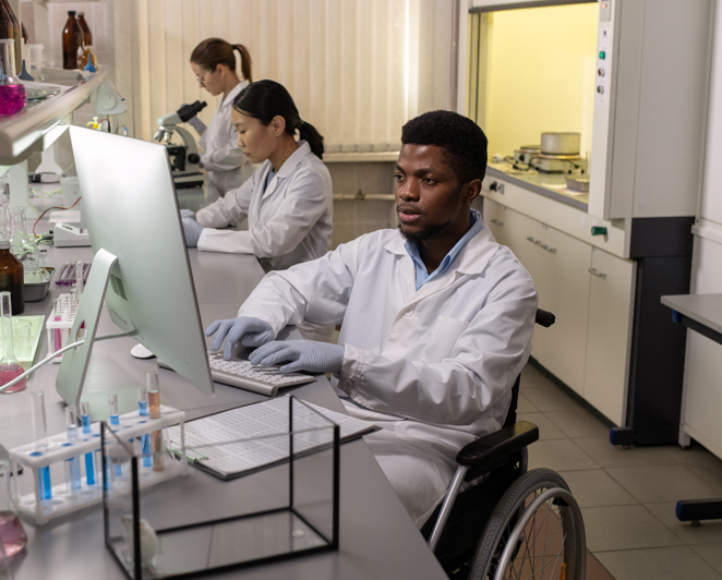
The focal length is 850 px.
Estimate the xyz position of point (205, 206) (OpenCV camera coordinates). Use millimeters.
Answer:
(-741, -398, 4040)

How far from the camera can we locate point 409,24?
5038mm

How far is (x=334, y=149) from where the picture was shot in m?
5.14

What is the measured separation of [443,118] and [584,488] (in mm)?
1581

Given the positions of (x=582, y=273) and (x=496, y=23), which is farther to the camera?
(x=496, y=23)

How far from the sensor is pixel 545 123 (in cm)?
482

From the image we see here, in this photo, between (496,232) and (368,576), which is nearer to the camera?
(368,576)

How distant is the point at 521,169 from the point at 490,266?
105 inches

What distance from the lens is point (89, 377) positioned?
1739 mm

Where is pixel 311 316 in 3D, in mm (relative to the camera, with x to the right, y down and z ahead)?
(-131, 70, 2249)

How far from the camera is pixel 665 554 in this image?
8.37 ft

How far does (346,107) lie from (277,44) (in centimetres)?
55

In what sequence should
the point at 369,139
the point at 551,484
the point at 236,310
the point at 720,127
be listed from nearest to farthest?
1. the point at 551,484
2. the point at 236,310
3. the point at 720,127
4. the point at 369,139

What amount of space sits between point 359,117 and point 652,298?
249cm

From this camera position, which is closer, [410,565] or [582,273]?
[410,565]

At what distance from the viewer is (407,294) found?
2.02 metres

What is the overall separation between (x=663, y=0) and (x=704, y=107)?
41 centimetres

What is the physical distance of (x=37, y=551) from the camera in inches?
43.2

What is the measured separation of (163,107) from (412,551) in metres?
4.23

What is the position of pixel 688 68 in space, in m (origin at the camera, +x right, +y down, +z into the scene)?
(1.18, -0.80, 3.04)

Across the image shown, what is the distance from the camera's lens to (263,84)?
3202 millimetres

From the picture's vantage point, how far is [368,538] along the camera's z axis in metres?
1.15

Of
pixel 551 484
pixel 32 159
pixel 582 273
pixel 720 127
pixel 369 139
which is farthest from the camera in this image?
pixel 369 139
